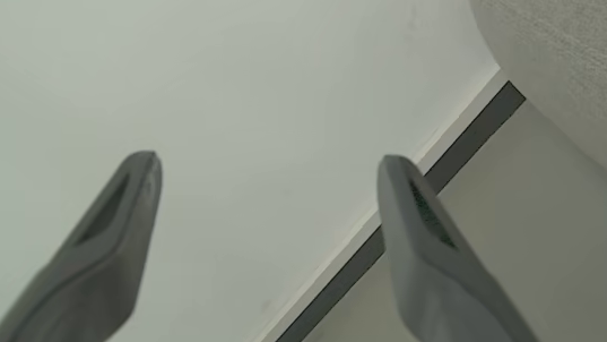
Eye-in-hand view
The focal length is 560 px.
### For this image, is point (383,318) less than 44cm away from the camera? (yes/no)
No.

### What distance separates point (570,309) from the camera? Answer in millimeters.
About 591mm.

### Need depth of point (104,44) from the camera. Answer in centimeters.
About 63.3cm.

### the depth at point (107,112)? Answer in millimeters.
About 683mm.

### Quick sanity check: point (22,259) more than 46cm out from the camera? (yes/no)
Yes.

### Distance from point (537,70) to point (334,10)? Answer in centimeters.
About 35.6cm.

